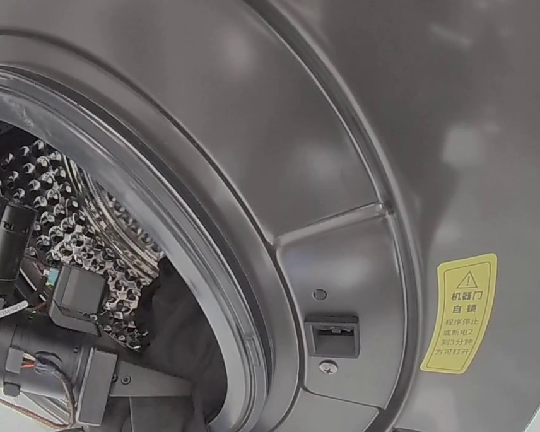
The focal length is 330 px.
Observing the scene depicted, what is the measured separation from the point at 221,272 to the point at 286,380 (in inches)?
2.88

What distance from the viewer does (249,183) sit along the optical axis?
112mm

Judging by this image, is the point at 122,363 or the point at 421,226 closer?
the point at 421,226

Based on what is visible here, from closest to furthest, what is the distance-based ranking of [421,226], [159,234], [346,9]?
[346,9]
[421,226]
[159,234]

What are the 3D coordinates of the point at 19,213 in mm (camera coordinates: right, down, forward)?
(-156, -6, 172)

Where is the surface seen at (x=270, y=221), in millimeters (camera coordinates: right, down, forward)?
(0, 2, 117)

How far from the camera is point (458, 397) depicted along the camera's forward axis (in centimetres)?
12.2

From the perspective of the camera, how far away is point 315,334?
136 millimetres

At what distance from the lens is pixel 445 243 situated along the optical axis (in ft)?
0.316

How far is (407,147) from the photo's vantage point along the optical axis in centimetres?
8.8

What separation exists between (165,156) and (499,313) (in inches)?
5.17

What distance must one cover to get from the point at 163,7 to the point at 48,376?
21.0 cm

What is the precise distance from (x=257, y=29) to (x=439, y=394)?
0.154 m

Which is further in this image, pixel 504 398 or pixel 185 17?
pixel 504 398

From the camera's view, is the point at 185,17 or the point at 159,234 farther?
the point at 159,234

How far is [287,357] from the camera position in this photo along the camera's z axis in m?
0.148

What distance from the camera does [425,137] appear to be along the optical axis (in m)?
0.085

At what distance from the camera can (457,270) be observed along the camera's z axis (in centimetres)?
9.8

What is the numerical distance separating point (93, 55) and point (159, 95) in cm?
3.0

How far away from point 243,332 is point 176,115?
95mm

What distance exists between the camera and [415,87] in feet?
0.263

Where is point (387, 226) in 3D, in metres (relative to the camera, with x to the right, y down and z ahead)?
(0.037, 0.003, 0.101)

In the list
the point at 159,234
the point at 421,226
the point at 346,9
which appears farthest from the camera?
the point at 159,234
